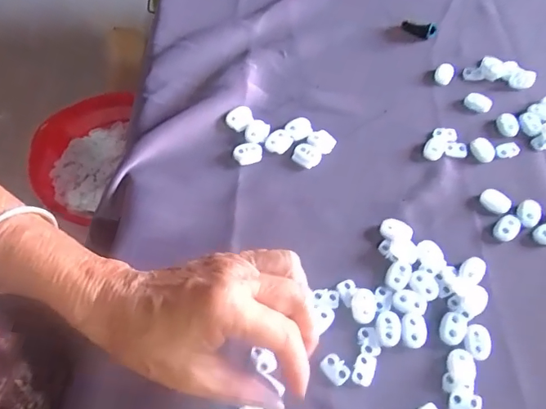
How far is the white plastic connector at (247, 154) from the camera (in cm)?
38.2
